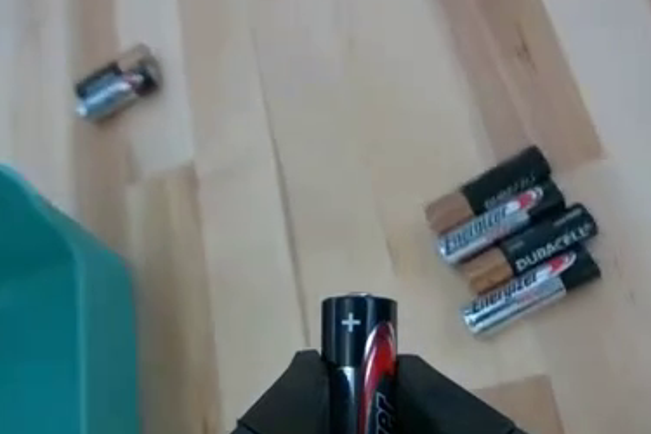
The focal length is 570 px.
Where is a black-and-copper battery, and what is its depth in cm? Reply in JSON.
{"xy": [125, 82], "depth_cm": 31.4}
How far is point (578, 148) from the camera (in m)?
0.219
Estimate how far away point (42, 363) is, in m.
0.292
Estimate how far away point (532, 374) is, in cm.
20.4
